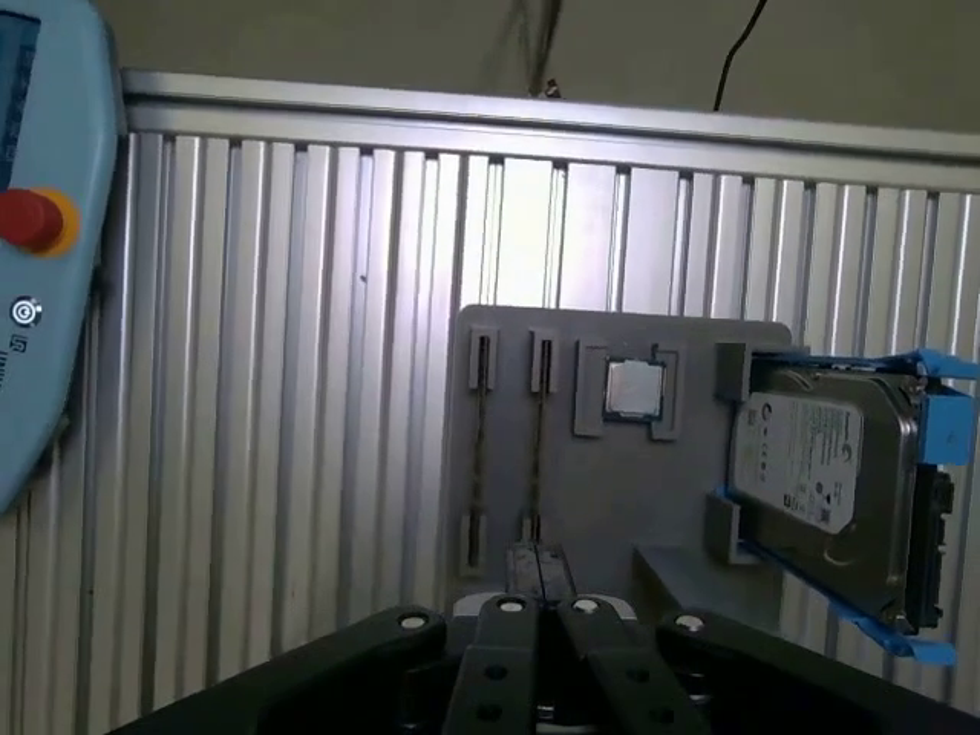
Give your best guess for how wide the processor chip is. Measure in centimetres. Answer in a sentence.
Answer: Width-wise, the processor chip comes in at 3.3 centimeters.
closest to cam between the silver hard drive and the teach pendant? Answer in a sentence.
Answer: Of the two, the silver hard drive and the teach pendant, the one nearest the camera is the silver hard drive.
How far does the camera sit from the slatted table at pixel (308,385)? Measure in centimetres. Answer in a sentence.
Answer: The slatted table lies at roughly 37.3 centimeters from the camera.
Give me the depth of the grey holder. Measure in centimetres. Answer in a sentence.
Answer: Relative to the camera, the grey holder sits at a depth of 37.3 centimeters.
